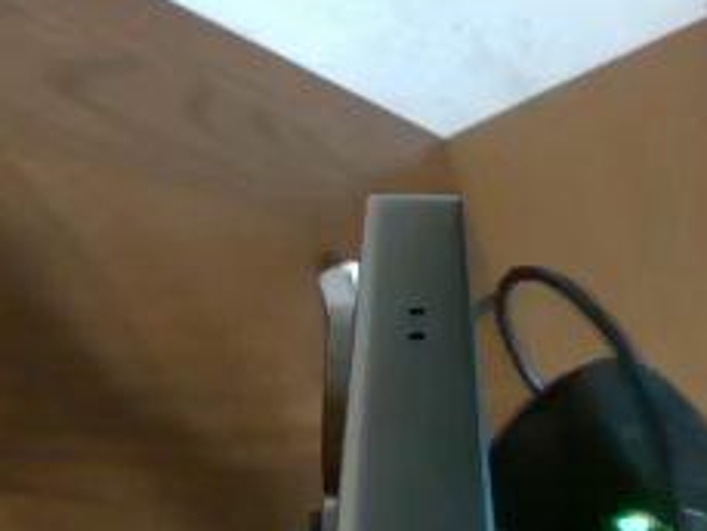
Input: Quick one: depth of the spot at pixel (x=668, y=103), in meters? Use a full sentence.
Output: Seen from the camera, the spot at pixel (x=668, y=103) lies at a depth of 1.108 meters.
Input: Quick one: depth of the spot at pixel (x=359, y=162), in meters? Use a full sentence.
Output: Seen from the camera, the spot at pixel (x=359, y=162) lies at a depth of 0.980 meters.
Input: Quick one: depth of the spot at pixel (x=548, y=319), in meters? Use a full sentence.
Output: Seen from the camera, the spot at pixel (x=548, y=319) lies at a depth of 1.147 meters.
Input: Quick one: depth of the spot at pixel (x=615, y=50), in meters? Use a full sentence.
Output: Seen from the camera, the spot at pixel (x=615, y=50) lies at a depth of 1.131 meters.
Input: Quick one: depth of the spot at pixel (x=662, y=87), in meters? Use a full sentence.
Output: Seen from the camera, the spot at pixel (x=662, y=87) lies at a depth of 1.113 meters.
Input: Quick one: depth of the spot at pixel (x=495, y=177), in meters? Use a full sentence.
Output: Seen from the camera, the spot at pixel (x=495, y=177) lies at a depth of 1.197 meters.
